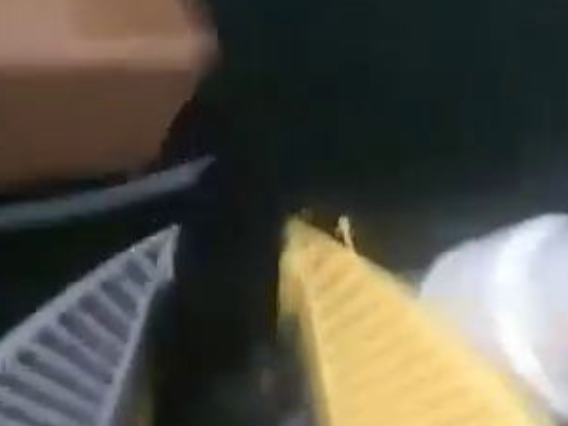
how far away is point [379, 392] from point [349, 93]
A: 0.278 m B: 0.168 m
A: 0.278 m
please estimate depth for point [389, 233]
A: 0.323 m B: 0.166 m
A: 0.323 m
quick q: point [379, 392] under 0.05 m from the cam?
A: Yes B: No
B: No
